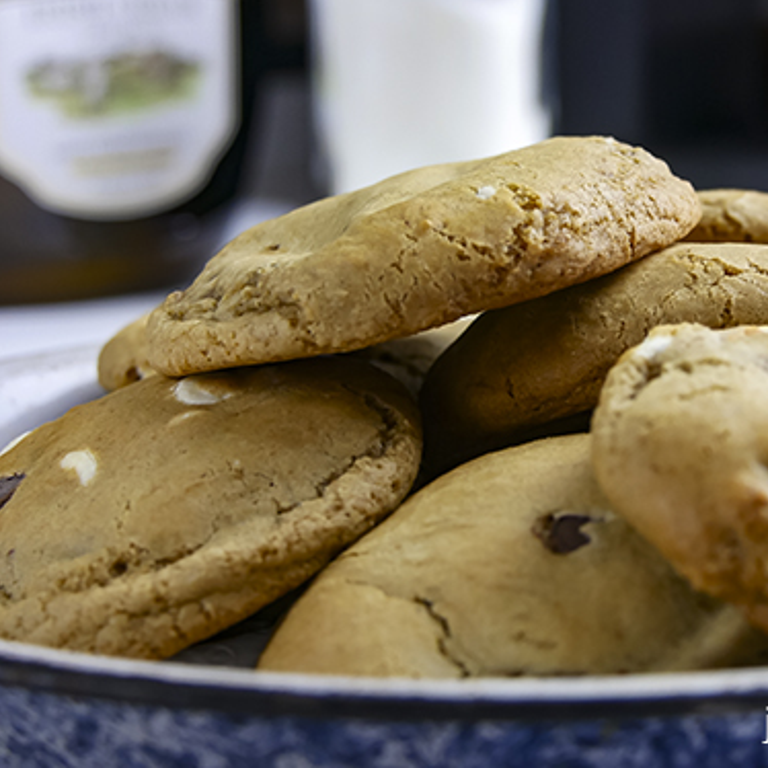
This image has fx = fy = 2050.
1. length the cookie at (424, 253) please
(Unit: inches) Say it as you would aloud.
three inches
